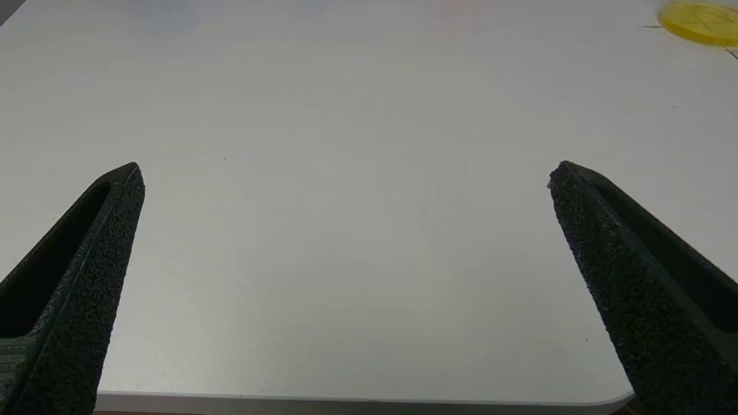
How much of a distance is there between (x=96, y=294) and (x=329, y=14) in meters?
0.415

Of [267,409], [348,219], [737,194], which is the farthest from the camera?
[737,194]

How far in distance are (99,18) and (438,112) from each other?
12.48 inches

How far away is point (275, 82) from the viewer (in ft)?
1.227

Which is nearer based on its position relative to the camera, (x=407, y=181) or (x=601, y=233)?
(x=601, y=233)

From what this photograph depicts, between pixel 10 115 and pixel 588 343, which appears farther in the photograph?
pixel 10 115

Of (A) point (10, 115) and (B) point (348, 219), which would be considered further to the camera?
(A) point (10, 115)

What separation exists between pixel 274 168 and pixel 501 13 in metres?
0.286

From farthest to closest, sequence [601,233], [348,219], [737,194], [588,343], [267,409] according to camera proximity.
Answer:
[737,194]
[348,219]
[588,343]
[267,409]
[601,233]

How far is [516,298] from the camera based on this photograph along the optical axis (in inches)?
10.13

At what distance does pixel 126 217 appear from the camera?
4.17 inches

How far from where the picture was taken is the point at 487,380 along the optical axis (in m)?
0.228

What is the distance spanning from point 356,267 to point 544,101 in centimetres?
20.0

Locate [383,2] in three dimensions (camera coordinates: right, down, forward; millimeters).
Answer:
(12, -190, 480)

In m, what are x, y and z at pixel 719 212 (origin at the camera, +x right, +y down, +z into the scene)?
(0.193, 0.002, 0.309)

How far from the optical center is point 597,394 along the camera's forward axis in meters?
0.227

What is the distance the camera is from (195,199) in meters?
0.286

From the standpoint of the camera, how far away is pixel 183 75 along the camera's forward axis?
375 mm

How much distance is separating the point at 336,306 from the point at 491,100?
203 millimetres

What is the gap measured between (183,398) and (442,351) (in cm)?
11.3

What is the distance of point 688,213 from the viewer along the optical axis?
30.7 centimetres

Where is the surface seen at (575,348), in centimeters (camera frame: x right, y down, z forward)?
(9.0, 6.2, 24.2)

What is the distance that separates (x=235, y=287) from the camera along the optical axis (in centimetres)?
24.8
